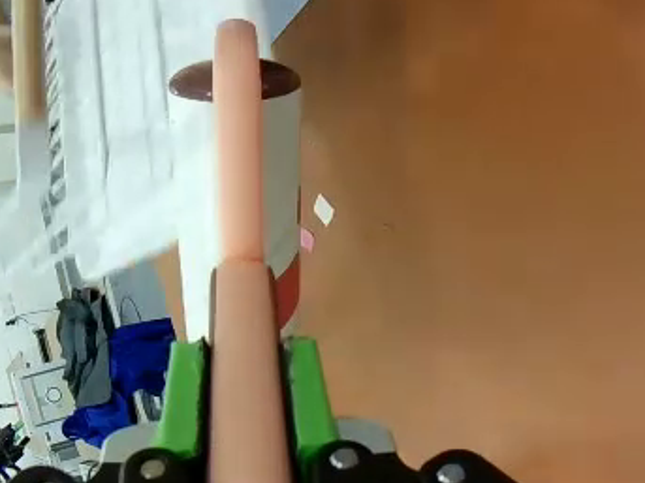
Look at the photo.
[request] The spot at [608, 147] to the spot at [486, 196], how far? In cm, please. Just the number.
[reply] 11.3
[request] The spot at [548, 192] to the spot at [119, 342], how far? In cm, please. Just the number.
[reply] 152.7
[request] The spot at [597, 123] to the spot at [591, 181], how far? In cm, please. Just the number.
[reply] 3.7
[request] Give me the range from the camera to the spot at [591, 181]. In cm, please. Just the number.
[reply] 41.4
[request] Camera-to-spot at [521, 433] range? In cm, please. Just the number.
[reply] 49.6
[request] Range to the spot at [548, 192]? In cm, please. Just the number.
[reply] 44.5
